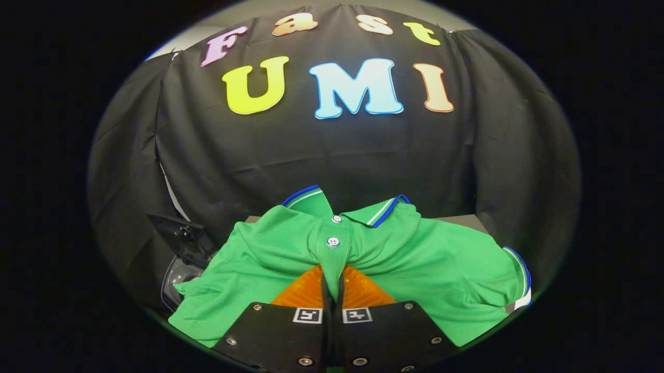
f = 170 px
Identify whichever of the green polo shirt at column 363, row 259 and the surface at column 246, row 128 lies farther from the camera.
the surface at column 246, row 128
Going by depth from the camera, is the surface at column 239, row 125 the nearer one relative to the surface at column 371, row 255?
nope
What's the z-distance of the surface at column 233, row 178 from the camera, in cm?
about 70.7cm
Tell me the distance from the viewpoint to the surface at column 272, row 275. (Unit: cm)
about 13.9cm
